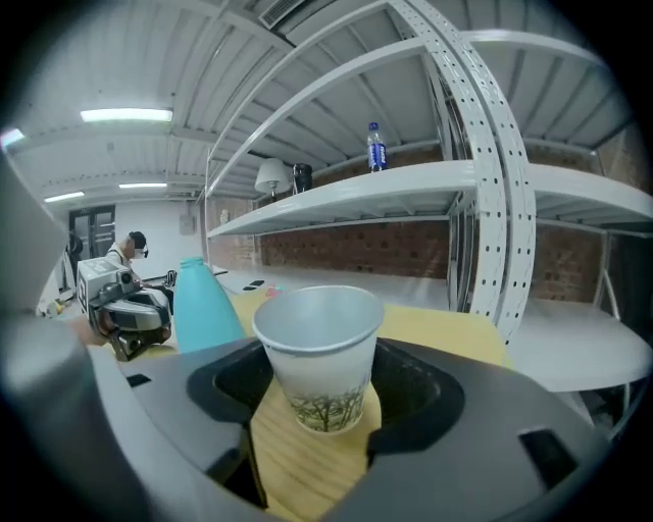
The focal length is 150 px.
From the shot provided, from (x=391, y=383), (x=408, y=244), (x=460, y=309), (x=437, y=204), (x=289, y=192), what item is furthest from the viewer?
(x=289, y=192)

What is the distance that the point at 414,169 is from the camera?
0.795 feet

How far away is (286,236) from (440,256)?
1308 mm

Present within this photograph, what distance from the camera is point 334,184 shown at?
36.2cm

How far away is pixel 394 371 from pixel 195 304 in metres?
0.171

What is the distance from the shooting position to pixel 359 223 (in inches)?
39.72

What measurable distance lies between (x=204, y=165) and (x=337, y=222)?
152.38 inches

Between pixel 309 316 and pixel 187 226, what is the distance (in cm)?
623.5

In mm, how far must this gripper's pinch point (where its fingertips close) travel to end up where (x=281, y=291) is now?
330

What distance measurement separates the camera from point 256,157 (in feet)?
2.572

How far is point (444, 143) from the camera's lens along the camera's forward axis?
53.4 centimetres

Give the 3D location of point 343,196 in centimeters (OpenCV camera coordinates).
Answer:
(4.8, -15.7, 35.1)

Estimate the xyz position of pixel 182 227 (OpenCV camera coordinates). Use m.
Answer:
(-4.700, -1.130, 4.020)

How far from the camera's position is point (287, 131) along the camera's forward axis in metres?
0.612

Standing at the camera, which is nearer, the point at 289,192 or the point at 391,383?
the point at 391,383

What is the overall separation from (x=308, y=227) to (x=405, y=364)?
4.071ft

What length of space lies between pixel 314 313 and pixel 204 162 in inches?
169.56

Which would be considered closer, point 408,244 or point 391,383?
point 391,383

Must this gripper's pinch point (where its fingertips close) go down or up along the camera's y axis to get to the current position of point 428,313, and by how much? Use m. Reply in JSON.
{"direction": "down", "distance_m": 0.048}

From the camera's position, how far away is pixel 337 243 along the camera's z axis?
45.18 inches

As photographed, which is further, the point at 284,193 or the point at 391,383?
the point at 284,193

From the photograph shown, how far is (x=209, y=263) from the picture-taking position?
140.6cm

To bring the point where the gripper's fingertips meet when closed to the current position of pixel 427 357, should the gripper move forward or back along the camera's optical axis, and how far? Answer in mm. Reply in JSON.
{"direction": "back", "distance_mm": 49}

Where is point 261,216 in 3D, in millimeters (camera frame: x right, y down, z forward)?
(-253, -186, 598)

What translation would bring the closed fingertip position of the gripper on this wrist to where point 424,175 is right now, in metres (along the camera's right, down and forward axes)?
(0.195, -0.212, 0.127)

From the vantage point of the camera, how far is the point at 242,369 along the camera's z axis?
62 millimetres

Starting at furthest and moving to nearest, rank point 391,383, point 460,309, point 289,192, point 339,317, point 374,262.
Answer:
point 289,192 → point 374,262 → point 460,309 → point 339,317 → point 391,383
